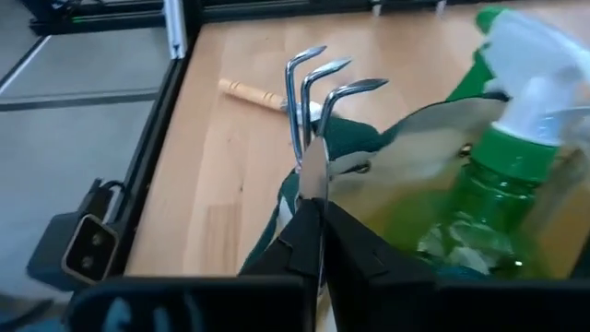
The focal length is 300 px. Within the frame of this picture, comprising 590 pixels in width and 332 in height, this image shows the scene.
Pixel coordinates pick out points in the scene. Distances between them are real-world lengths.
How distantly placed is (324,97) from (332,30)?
16.8cm

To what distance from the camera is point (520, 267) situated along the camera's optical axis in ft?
0.447

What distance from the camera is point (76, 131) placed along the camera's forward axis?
1.598 metres

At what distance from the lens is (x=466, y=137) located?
157 mm

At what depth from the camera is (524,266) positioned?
0.137 meters

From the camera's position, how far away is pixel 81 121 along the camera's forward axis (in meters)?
1.651

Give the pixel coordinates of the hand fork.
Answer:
[306, 103]

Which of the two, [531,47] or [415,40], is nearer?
[531,47]

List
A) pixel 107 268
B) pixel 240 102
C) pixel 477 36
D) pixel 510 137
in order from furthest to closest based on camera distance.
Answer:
pixel 477 36 → pixel 240 102 → pixel 107 268 → pixel 510 137

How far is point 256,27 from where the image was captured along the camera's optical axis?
1.637 feet

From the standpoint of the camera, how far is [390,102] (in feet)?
1.187

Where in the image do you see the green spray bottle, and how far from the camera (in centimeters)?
(502, 166), 12.9 centimeters

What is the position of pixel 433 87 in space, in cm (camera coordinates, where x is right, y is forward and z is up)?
(17.6, 37.6, 9.8)

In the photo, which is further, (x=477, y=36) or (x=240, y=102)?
(x=477, y=36)

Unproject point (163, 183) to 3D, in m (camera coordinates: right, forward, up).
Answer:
(-0.133, 0.305, -0.019)

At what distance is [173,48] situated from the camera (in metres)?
0.450

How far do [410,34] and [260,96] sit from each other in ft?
0.873

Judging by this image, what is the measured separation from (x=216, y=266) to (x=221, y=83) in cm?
23.3

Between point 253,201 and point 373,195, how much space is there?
0.483 ft
